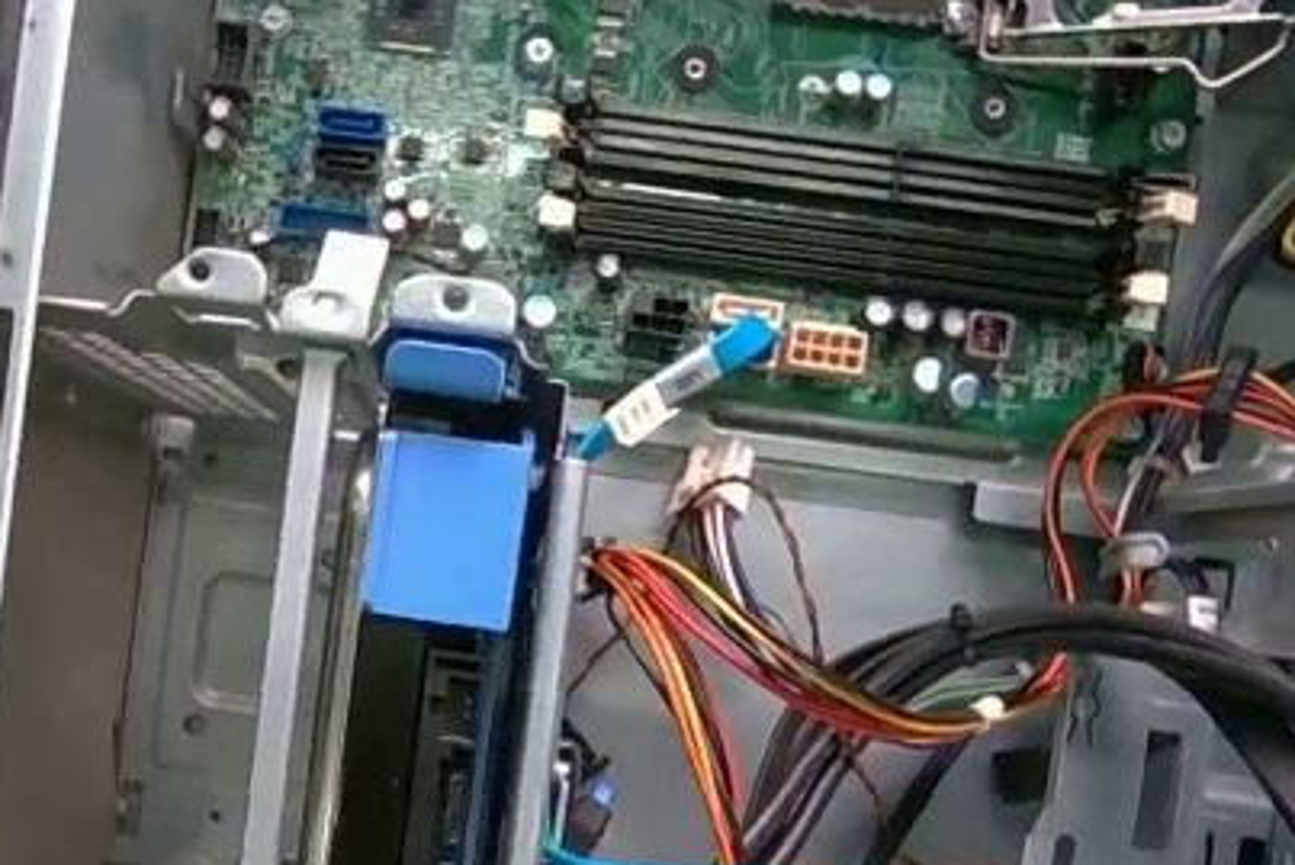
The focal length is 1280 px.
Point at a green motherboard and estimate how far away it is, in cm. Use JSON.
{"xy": [637, 65], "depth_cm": 31.9}
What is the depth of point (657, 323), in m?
0.313
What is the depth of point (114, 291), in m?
0.283
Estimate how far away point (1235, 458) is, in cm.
28.6
